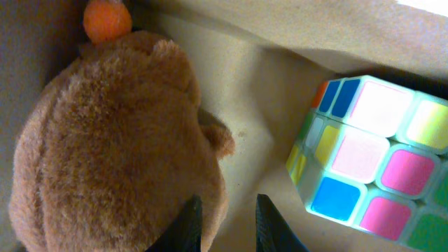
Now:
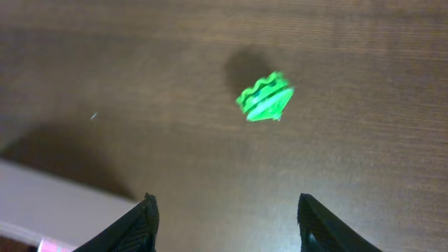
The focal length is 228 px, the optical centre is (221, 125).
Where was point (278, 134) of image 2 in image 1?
out of view
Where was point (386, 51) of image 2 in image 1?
out of view
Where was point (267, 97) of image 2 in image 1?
out of view
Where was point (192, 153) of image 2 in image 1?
out of view
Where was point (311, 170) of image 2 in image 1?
out of view
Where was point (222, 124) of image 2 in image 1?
out of view
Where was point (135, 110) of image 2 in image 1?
out of view
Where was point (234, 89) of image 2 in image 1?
out of view
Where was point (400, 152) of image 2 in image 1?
out of view
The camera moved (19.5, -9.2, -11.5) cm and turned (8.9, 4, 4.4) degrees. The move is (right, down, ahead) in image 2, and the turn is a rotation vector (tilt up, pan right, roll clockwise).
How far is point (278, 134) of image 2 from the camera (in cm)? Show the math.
In image 1: out of view, so can't triangulate
Estimated depth ≈ 24.8 cm
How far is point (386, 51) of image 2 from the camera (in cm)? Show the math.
In image 1: out of view, so can't triangulate
Estimated depth ≈ 24.4 cm
